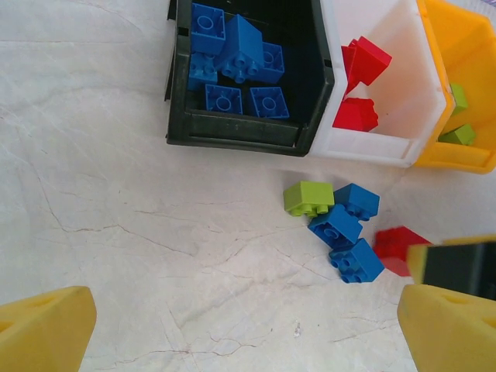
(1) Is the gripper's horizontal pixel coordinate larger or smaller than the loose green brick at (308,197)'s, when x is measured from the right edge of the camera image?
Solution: larger
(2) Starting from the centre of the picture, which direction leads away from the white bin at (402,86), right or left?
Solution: left
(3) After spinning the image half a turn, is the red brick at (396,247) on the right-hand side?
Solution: no
